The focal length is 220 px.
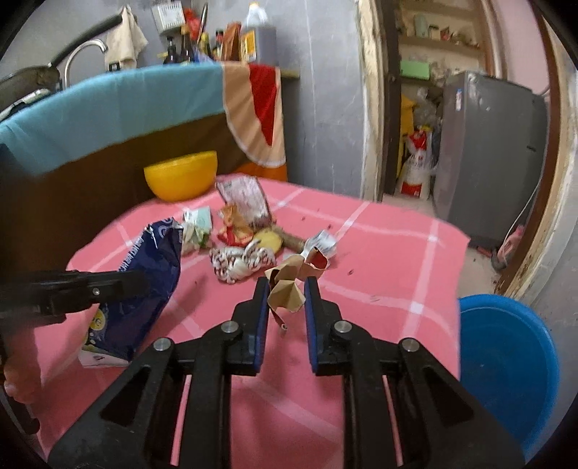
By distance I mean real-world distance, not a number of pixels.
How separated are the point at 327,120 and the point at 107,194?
0.60 metres

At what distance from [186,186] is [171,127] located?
0.433 feet

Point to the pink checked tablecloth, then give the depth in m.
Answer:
(379, 252), 0.202 m

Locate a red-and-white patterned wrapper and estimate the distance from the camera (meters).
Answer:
(240,263), 0.186 meters

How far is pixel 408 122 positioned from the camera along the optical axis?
1170 mm

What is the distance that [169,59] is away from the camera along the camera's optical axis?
544 millimetres

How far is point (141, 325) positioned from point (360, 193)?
688mm

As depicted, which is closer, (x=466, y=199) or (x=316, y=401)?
(x=316, y=401)

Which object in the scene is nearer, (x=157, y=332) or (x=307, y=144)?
(x=157, y=332)

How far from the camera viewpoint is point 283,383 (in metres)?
0.11

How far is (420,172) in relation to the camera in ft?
4.08

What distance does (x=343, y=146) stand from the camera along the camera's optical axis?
0.63m

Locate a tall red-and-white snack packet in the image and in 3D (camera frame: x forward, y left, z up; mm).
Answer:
(244, 196), at (250, 47, 37)

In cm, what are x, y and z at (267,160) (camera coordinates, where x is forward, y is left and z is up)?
(56.0, 4.6, 17.8)

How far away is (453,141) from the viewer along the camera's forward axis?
2.553 ft

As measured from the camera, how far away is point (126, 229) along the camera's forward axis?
25.8 cm

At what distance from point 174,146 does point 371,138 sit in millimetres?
525

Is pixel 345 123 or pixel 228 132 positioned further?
pixel 345 123

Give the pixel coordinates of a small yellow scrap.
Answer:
[269, 240]

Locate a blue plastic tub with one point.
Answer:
(505, 360)

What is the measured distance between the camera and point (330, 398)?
95mm

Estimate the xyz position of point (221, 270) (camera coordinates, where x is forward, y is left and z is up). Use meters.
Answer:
(0.186, 0.055, -0.036)
